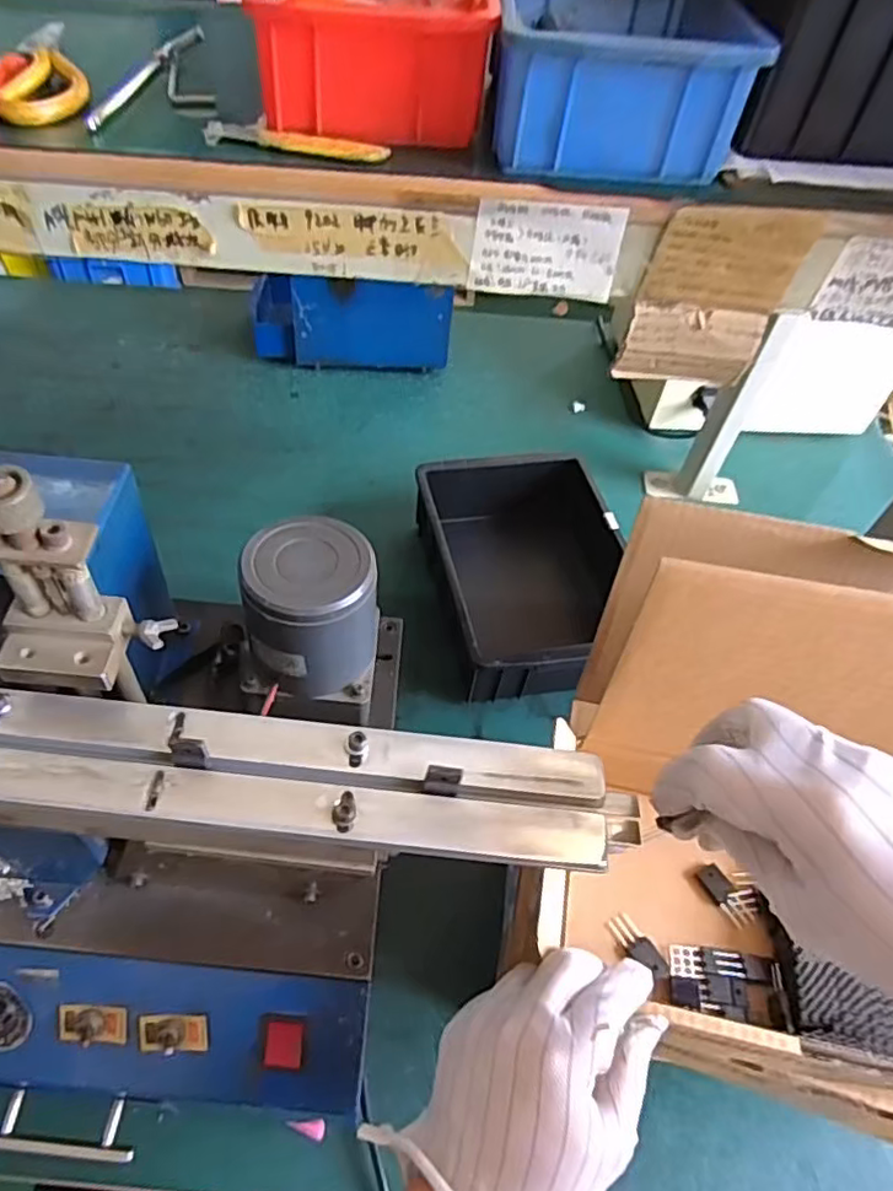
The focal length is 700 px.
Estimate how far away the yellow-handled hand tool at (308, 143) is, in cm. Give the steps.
Opposite edges: (203, 128), (391, 154)
Physical size parallel to the image plane ≈ 10.6 cm
Size in the image = √((391 - 203)² + (154 - 128)²) = 190 px
Distance from the camera = focal length · physical size / size in the image = 700 · 10.6 / 190 = 39.1 cm
